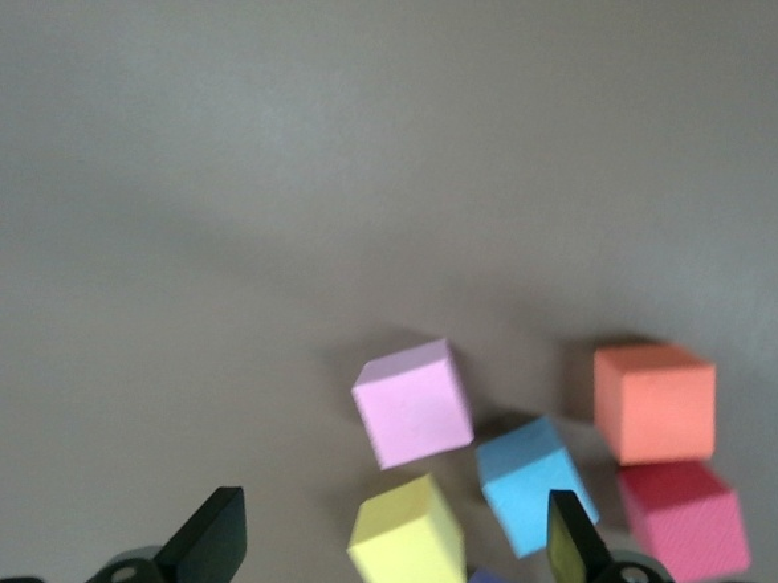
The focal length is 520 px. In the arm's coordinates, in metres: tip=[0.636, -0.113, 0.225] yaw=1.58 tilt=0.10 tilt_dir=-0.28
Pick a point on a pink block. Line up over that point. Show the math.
Pink block: at (407, 391)
Going straight down, the gripper lands at: (419, 373)
Offset right in the image ≈ -0.008 m
Offset up in the image ≈ -0.012 m
Image right, in the arm's axes = (cos(yaw), sin(yaw)) = (cos(1.58), sin(1.58)) = (-0.009, 1.000)
Image up, in the arm's axes = (-sin(yaw), cos(yaw)) = (-1.000, -0.009)
Move = offset right × image right + offset up × image up = -0.008 × (-0.009, 1.000) + (-0.012) × (-1.000, -0.009) = (0.012, -0.008) m
Goal = tip + move = (0.636, -0.113) + (0.012, -0.008) = (0.648, -0.121) m
Distance to move = √(0.012² + (-0.008)²) = 0.014 m
Lined up before the move (within 0.02 m)? 0.014 < 0.02, so yes
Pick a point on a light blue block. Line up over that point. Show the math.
Light blue block: at (525, 464)
Going straight down, the gripper lands at: (419, 373)
Offset right in the image ≈ 0.069 m
Offset up in the image ≈ -0.067 m
Image right, in the arm's axes = (cos(yaw), sin(yaw)) = (cos(1.58), sin(1.58)) = (-0.009, 1.000)
Image up, in the arm's axes = (-sin(yaw), cos(yaw)) = (-1.000, -0.009)
Move = offset right × image right + offset up × image up = 0.069 × (-0.009, 1.000) + (-0.067) × (-1.000, -0.009) = (0.066, 0.070) m
Goal = tip + move = (0.636, -0.113) + (0.066, 0.070) = (0.702, -0.043) m
Distance to move = √(0.066² + 0.070²) = 0.096 m
Lined up before the move (within 0.02 m)? 0.096 ≥ 0.02, so no
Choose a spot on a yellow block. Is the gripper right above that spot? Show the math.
Yellow block: at (404, 549)
Going straight down, the gripper lands at: (419, 373)
Offset right in the image ≈ -0.014 m
Offset up in the image ≈ -0.128 m
Image right, in the arm's axes = (cos(yaw), sin(yaw)) = (cos(1.58), sin(1.58)) = (-0.009, 1.000)
Image up, in the arm's axes = (-sin(yaw), cos(yaw)) = (-1.000, -0.009)
Move = offset right × image right + offset up × image up = -0.014 × (-0.009, 1.000) + (-0.128) × (-1.000, -0.009) = (0.128, -0.013) m
Goal = tip + move = (0.636, -0.113) + (0.128, -0.013) = (0.764, -0.126) m
Distance to move = √(0.128² + (-0.013)²) = 0.129 m
Lined up (within 0.02 m)? 0.129 ≥ 0.02, so no
